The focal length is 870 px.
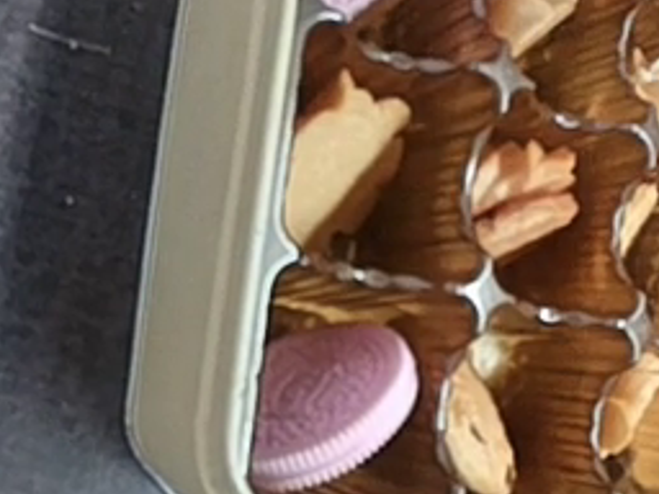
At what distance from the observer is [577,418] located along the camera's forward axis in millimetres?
185

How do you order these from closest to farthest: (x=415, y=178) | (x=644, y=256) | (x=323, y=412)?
(x=323, y=412) < (x=415, y=178) < (x=644, y=256)

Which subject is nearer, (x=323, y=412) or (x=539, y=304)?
(x=323, y=412)

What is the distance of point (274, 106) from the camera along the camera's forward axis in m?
0.14

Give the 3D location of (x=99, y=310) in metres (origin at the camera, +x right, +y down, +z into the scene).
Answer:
(-0.048, 0.013, 0.177)

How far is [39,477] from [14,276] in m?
0.04

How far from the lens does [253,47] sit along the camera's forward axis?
147mm

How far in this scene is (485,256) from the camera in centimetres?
16.1

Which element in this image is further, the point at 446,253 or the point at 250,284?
the point at 446,253

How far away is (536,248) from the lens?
0.18 m

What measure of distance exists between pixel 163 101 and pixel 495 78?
2.86 inches

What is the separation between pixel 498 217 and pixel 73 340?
9.1cm

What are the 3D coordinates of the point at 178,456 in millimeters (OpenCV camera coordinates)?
(-26, 37, 147)

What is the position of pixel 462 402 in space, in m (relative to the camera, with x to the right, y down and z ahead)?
(0.027, 0.031, 0.174)

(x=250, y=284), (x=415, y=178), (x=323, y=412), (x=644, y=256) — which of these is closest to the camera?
(x=250, y=284)

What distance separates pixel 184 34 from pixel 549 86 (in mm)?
84

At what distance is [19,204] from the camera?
0.17m

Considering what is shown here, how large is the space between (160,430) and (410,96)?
82mm

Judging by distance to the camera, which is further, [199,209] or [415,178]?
[415,178]

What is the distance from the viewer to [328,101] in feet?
0.53

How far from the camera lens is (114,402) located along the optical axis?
0.18 meters

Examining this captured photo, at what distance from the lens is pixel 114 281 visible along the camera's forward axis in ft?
0.59

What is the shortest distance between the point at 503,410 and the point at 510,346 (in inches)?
0.62
